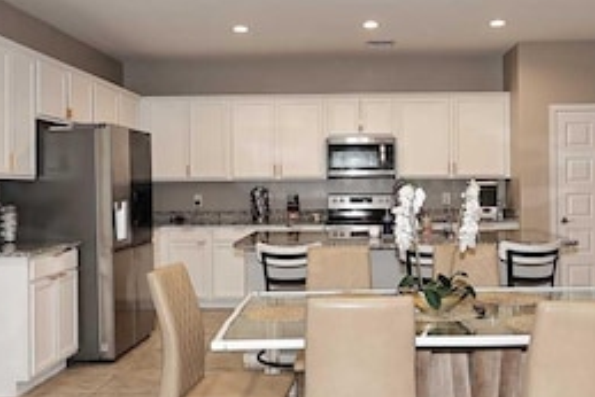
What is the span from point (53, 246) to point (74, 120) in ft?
4.30

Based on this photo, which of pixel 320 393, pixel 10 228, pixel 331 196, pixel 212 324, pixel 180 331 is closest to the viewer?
pixel 320 393

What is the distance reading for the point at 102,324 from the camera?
213 inches

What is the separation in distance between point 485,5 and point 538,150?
2.06 meters

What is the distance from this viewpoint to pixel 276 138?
7.53 m

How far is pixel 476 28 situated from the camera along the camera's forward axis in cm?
627

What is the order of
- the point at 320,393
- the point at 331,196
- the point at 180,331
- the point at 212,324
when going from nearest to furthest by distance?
1. the point at 320,393
2. the point at 180,331
3. the point at 212,324
4. the point at 331,196

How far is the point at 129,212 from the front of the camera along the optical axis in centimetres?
573

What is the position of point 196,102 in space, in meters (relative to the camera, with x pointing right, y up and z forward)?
(-1.05, 1.02, 7.58)

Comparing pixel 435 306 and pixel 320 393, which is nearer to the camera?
pixel 320 393

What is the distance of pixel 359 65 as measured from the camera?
7.75 meters

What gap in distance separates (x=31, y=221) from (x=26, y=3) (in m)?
1.64

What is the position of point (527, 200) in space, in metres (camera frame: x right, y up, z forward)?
(2.30, -0.02, 7.03)

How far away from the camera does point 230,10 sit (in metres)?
5.57

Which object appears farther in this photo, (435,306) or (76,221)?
(76,221)

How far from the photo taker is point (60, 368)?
5254mm

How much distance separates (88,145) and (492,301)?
3.27 meters

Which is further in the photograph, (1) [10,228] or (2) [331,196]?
(2) [331,196]

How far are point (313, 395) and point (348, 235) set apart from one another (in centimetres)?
325

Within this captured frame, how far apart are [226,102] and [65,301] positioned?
311 centimetres

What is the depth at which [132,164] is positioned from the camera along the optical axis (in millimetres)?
5912

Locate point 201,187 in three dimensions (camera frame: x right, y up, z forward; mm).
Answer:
(-1046, 134, 7947)

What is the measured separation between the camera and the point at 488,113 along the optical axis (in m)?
7.33
